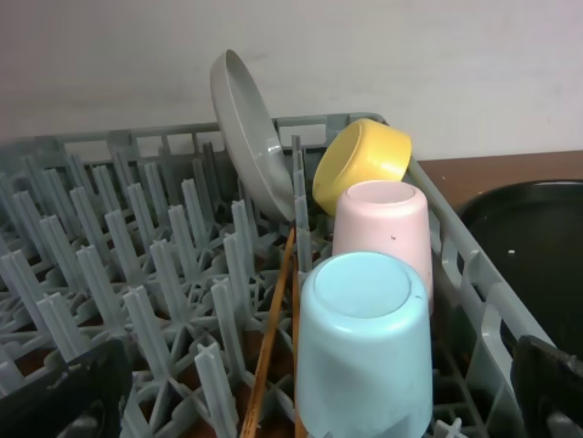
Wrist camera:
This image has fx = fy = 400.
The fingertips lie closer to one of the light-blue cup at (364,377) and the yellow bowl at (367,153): the light-blue cup.
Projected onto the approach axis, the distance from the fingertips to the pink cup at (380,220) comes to 13.6 cm.
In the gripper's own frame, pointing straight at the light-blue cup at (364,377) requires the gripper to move down.
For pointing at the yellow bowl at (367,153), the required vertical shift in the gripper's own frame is down.
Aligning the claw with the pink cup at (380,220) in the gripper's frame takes 3.4 cm right and 3.0 cm down.
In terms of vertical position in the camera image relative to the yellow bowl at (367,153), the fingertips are further down.
